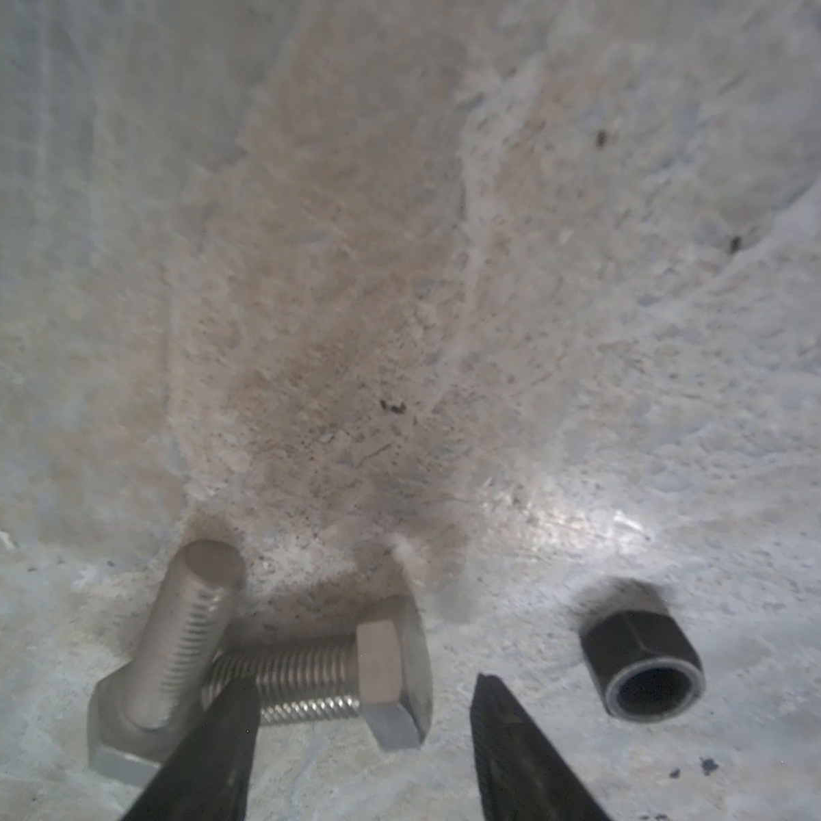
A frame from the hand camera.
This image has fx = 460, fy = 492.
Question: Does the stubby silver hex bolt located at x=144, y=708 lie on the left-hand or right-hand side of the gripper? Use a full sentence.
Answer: To center on the stubby silver hex bolt located at x=144, y=708, the arm must translate left.

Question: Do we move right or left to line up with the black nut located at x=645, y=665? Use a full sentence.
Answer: To line up with the black nut located at x=645, y=665, the gripper must shift right.

